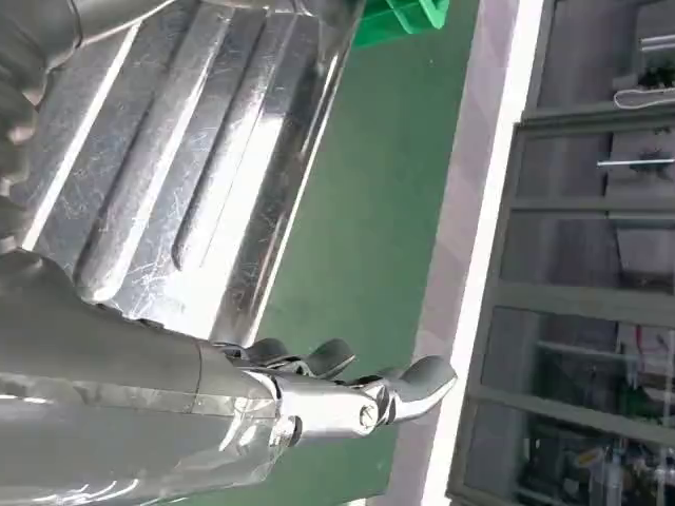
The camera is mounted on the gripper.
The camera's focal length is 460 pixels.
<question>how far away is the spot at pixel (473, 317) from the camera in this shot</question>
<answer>257.0 cm</answer>
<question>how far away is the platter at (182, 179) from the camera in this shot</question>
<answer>25.0 cm</answer>
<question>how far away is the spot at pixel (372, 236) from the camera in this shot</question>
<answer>55.3 cm</answer>
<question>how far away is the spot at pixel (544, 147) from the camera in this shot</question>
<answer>282.3 cm</answer>
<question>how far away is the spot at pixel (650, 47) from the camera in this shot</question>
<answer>270.7 cm</answer>
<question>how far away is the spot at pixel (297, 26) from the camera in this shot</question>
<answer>31.7 cm</answer>
